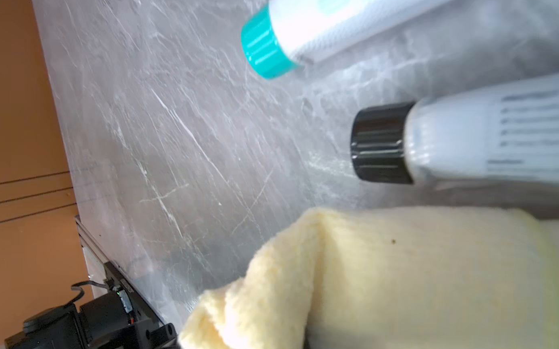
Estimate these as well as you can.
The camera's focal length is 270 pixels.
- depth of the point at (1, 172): 0.54 m
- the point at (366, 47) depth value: 0.12 m
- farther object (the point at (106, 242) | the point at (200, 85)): the point at (106, 242)
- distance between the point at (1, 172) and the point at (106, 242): 0.26 m
